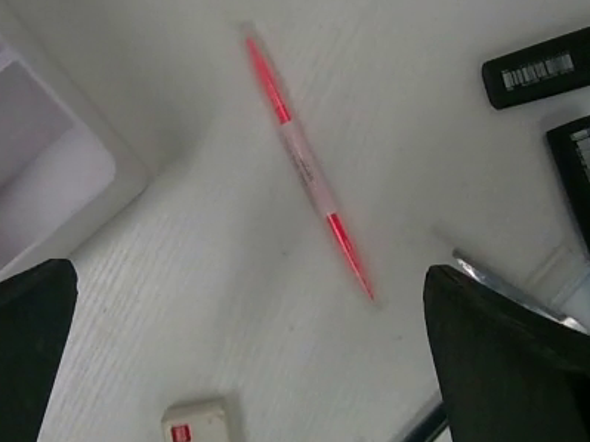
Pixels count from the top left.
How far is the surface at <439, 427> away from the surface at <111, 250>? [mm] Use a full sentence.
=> The straight-line distance between the surface at <439, 427> and the surface at <111, 250> is 178 millimetres.
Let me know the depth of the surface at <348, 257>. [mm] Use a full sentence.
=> The z-distance from the camera to the surface at <348, 257> is 279 millimetres.
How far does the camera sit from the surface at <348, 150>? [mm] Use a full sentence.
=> Along the camera's viewing axis, the surface at <348, 150> is 279 millimetres out.
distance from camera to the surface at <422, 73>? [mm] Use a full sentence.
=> The z-distance from the camera to the surface at <422, 73> is 280 millimetres.
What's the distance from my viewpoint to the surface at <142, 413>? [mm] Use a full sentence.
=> From the lens, the surface at <142, 413> is about 277 millimetres away.
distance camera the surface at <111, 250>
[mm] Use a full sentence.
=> The z-distance from the camera to the surface at <111, 250> is 274 millimetres.
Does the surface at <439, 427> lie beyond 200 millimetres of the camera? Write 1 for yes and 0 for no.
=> 1
